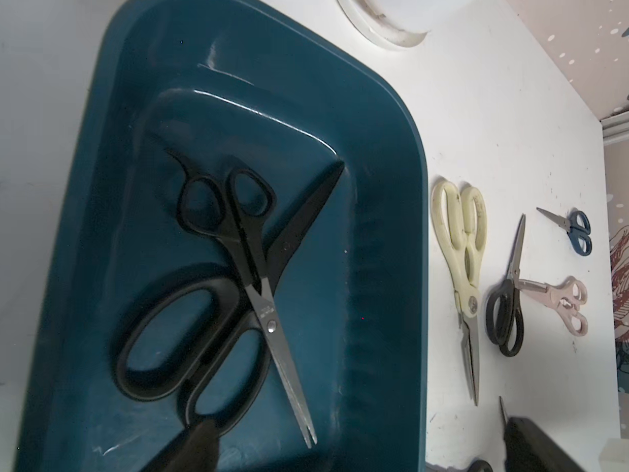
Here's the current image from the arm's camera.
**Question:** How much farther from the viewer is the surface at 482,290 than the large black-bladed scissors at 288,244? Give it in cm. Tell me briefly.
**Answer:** The gap is 12.5 centimetres.

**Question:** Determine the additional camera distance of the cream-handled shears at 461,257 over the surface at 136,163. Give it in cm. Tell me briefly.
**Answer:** Just about 12.7 centimetres.

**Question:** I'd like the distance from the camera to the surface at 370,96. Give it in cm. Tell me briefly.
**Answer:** 19.9 centimetres or so.

